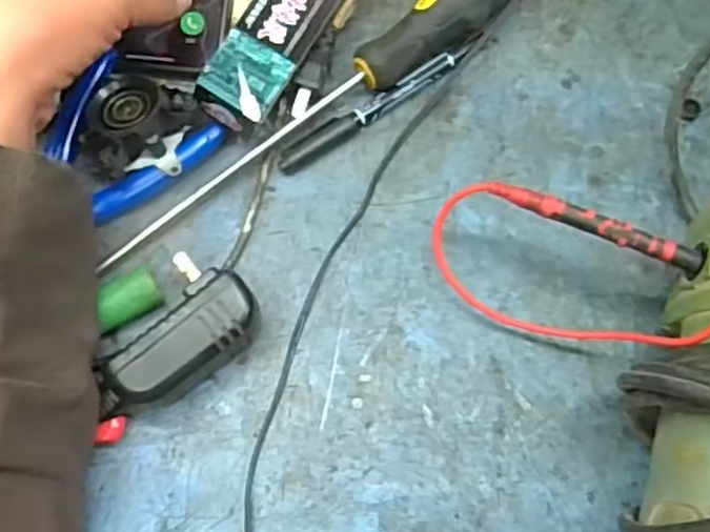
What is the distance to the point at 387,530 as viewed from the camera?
1.110ft

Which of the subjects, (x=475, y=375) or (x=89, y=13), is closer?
(x=89, y=13)

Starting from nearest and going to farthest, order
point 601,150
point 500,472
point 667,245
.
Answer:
point 667,245, point 500,472, point 601,150

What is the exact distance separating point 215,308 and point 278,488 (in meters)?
0.088

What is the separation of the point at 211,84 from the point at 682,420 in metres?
0.256

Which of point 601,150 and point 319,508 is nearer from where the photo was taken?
point 319,508

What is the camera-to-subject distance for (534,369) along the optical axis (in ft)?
1.186

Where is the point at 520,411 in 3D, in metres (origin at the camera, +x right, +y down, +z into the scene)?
(0.079, 0.069, 0.355)

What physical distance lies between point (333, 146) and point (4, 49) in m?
0.165

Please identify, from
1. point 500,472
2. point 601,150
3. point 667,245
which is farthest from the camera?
point 601,150

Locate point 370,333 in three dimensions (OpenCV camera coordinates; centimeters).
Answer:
(0.8, 3.3, 36.7)

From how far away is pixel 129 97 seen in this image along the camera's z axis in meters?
0.373

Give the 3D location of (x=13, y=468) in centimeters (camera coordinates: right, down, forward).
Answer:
(-12.7, 7.5, 28.4)

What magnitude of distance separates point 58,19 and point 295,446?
209mm

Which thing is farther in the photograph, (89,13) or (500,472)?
(500,472)

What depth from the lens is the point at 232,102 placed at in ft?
1.190

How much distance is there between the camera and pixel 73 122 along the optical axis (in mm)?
385

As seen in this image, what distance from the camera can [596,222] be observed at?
0.321 m

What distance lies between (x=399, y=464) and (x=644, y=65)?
0.845 ft

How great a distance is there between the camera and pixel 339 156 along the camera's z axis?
398mm

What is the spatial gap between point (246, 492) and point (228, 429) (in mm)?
30

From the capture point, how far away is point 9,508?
0.283 m

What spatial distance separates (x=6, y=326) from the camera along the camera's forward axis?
0.286 meters
